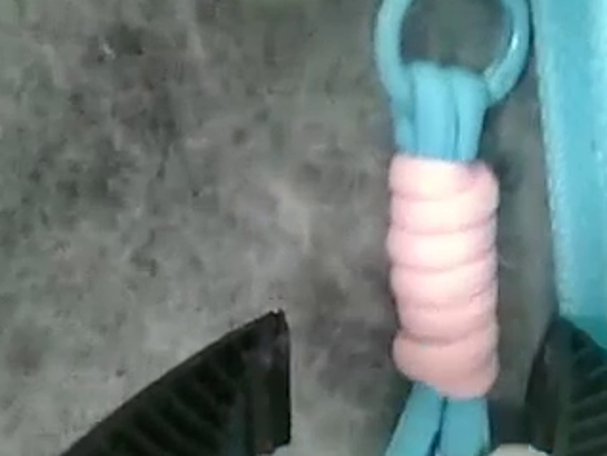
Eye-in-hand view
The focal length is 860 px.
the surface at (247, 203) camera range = 0.128 meters
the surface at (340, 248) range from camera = 0.130 meters
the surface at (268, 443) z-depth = 0.119 meters
